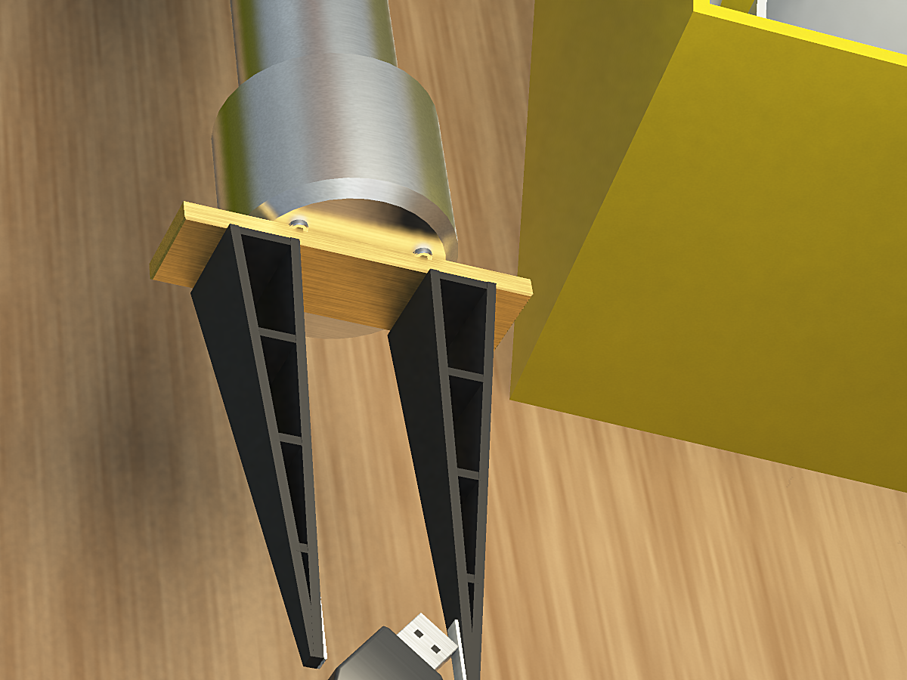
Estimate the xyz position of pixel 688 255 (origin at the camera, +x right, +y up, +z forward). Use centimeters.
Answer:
(6.8, 2.5, 88.0)

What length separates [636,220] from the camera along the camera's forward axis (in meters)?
0.87

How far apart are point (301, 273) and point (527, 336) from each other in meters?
0.18

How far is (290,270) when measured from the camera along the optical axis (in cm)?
73.9

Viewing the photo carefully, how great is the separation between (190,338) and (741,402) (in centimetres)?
17.0

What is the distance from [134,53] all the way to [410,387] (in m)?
0.27

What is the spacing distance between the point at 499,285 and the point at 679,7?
109 mm

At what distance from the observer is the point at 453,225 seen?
0.76 meters

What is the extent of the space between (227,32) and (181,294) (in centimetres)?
11.8

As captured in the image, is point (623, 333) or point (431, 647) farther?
point (623, 333)

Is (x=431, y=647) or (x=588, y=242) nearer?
(x=431, y=647)

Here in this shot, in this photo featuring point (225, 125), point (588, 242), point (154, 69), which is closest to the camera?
point (225, 125)

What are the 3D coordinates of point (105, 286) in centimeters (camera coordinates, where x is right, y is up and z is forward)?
(-10.6, 1.6, 91.6)

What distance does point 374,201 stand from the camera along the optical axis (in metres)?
0.75

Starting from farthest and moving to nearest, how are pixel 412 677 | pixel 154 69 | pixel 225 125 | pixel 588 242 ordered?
pixel 154 69 → pixel 588 242 → pixel 225 125 → pixel 412 677

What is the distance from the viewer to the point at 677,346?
910 millimetres

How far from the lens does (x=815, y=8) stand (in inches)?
38.18

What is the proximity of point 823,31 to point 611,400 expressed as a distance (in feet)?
0.48

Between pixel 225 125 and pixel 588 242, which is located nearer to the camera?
pixel 225 125

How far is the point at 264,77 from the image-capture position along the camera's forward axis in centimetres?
77.3

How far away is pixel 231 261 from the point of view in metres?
0.73

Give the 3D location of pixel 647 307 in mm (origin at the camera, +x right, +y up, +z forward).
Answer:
(58, 10, 898)

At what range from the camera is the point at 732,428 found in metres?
0.94
